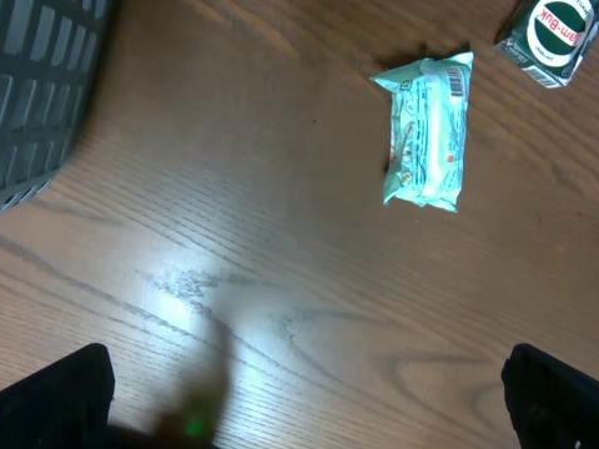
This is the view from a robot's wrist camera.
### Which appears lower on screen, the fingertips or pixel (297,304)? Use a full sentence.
In the image, the fingertips appear lower than pixel (297,304).

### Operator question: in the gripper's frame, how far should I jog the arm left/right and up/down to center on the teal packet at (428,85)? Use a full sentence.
Aligning the claw with the teal packet at (428,85) in the gripper's own frame takes 9.1 cm to the right and 3.4 cm up.

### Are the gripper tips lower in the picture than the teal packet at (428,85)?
Yes.

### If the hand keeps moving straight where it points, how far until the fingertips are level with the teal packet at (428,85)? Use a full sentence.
Measured along the approach axis, the fingertips are short of the teal packet at (428,85) by 24.4 cm.

